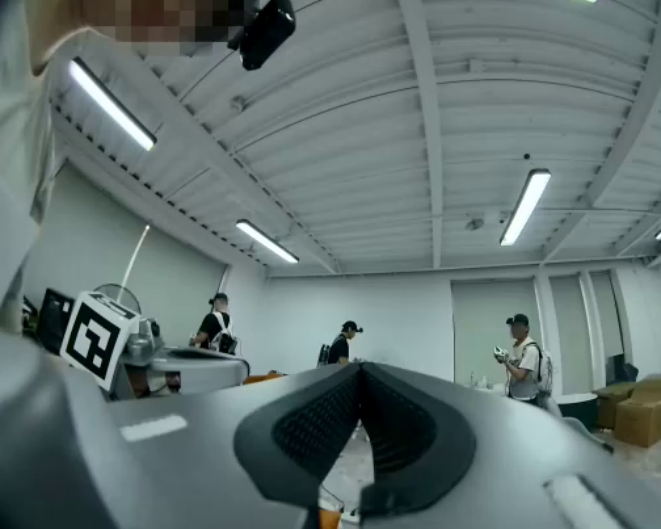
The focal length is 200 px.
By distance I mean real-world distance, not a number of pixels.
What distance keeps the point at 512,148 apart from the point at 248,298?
510.1cm

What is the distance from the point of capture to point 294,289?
4467 millimetres

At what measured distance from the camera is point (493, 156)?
126.9cm

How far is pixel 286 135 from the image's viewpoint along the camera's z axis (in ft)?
5.265

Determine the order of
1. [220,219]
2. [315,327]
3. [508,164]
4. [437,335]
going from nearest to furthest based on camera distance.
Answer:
[508,164]
[437,335]
[220,219]
[315,327]

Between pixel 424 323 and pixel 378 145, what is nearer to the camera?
pixel 378 145

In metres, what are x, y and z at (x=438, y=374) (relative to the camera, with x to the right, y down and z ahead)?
(1.602, 1.702, 2.501)

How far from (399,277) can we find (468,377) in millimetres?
2059

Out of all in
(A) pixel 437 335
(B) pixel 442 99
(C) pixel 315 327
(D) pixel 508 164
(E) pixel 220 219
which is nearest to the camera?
(B) pixel 442 99

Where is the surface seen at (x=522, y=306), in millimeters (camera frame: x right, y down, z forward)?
(3126, 703, 2323)

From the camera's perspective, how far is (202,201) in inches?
108.66

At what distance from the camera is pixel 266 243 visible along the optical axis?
9.210 feet

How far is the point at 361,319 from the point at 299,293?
5.095 feet

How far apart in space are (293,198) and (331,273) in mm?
1953

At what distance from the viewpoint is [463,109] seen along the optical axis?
1.032 m

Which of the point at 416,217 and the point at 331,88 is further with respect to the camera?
the point at 416,217

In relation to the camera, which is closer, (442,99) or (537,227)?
(442,99)

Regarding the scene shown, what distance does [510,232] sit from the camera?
1628mm

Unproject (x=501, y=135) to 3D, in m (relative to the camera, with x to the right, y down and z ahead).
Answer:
(1.341, -1.070, 1.078)

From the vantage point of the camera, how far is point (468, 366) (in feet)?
7.844

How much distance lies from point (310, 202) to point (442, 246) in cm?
208.2

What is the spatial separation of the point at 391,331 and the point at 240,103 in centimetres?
351.6

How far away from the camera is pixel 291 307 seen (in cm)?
428.0
